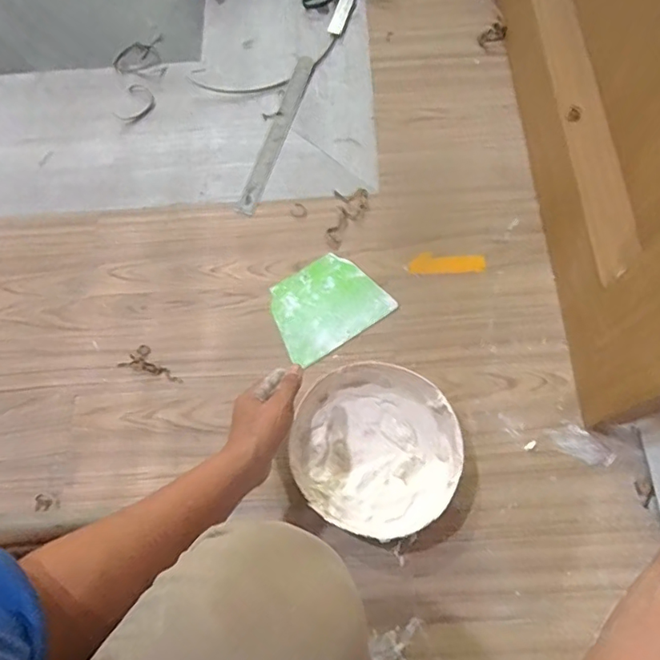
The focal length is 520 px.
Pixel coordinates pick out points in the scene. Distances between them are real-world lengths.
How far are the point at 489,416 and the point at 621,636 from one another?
406 millimetres

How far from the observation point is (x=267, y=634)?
0.277 metres

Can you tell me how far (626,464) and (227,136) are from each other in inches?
30.14

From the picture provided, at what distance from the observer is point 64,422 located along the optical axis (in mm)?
708

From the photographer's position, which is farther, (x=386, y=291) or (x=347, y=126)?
(x=347, y=126)

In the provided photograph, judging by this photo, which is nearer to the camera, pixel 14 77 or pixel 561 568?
pixel 561 568

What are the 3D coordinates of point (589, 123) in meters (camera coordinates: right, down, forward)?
(0.343, -0.272, 0.683)

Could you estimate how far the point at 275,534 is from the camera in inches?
13.28

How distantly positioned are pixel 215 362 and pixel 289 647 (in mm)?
488

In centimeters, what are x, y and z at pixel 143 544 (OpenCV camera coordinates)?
(-15.6, 17.9, 43.3)

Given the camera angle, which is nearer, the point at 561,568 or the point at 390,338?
the point at 561,568

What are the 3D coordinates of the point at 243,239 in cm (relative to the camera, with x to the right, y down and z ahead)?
(-13.3, -13.9, 79.1)

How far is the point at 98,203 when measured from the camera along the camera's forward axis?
85.8cm

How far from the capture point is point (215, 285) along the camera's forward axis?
0.766 m

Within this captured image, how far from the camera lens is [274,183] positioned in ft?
2.694

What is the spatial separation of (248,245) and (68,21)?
622mm

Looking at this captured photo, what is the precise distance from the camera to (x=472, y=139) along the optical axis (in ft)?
2.771

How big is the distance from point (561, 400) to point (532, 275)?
7.19 inches

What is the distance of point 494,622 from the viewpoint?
0.608m

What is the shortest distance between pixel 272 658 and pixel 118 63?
0.964m

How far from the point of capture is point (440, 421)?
0.667m

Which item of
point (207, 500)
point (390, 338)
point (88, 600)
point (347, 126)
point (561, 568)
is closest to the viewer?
point (88, 600)

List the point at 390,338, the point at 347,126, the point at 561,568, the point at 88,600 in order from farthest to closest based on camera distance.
1. the point at 347,126
2. the point at 390,338
3. the point at 561,568
4. the point at 88,600
